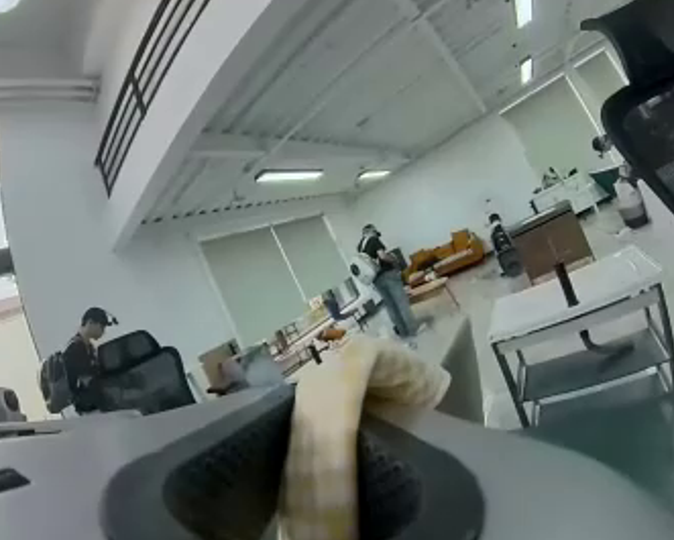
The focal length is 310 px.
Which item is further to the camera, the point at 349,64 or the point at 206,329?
the point at 206,329

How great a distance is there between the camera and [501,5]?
92.28 inches

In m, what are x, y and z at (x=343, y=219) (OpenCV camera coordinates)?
(0.144, -1.117, 6.717)

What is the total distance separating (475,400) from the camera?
0.612 metres

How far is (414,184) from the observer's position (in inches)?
231.11

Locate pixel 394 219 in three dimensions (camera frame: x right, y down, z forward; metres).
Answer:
(1.188, -1.037, 6.272)

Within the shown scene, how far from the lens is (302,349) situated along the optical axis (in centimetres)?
489.3

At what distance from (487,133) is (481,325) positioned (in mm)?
3538

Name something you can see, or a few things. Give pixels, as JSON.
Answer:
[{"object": "garment", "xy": [328, 428]}]

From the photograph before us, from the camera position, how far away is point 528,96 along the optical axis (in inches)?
170.41

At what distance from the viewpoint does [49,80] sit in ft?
8.292

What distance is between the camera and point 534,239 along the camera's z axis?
3144 mm

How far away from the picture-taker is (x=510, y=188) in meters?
4.969

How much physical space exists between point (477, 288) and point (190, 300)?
4132 millimetres

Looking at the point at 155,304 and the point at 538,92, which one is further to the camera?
the point at 538,92

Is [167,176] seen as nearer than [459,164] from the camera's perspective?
Yes

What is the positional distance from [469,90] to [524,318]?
394.2 centimetres

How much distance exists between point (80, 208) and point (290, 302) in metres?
3.478
